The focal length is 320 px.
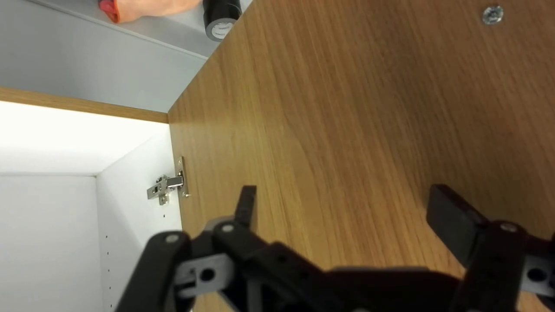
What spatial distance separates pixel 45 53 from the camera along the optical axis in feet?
2.316

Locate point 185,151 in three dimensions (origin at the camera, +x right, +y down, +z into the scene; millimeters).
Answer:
(-128, -7, 438)

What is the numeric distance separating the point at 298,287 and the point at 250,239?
0.104 feet

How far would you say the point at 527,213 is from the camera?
148 millimetres

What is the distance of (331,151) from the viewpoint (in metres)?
0.235

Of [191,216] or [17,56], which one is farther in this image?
[17,56]

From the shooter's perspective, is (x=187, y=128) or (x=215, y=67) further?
(x=187, y=128)

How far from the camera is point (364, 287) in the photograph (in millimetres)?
89

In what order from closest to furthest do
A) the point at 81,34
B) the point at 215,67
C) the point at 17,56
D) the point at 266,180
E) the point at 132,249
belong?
the point at 266,180
the point at 215,67
the point at 132,249
the point at 17,56
the point at 81,34

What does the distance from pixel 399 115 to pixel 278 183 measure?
0.407 feet

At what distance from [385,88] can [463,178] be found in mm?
71

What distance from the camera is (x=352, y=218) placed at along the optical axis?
220 mm

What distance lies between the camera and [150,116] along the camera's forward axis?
47.3 centimetres

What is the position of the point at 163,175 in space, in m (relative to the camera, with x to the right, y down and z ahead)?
(-0.175, 0.029, 0.483)

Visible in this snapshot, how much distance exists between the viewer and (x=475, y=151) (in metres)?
0.164

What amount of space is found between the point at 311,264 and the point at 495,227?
0.242ft

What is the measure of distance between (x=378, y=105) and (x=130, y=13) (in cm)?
85.9

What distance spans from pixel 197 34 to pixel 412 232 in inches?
39.85

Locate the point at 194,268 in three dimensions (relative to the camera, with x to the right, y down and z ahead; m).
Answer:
(-0.029, 0.039, 0.111)

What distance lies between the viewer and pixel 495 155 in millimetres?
158

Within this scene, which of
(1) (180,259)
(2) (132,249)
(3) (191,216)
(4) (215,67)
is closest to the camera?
(1) (180,259)

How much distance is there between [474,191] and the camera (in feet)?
0.537
